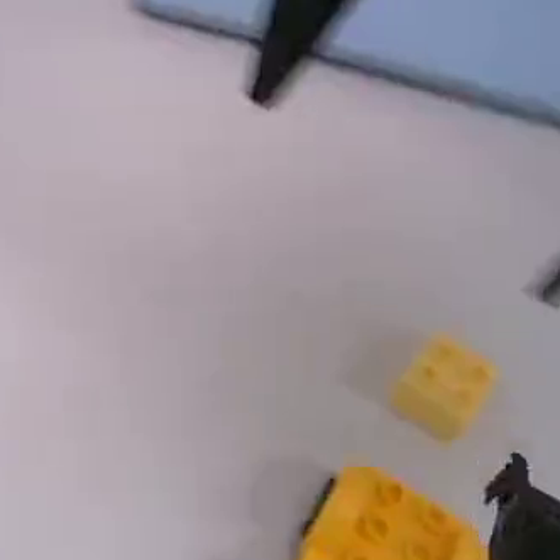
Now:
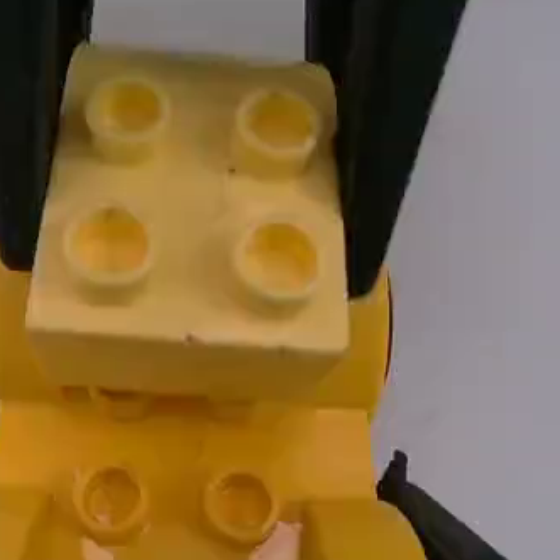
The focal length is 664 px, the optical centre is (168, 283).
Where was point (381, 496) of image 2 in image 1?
on the gripper
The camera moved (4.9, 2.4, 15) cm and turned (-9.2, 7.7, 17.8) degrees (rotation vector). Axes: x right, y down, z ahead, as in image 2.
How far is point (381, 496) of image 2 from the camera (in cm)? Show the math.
Match in image 1: it moves with the camera, so can't triangulate
Depth by eye ≈ 8.7 cm
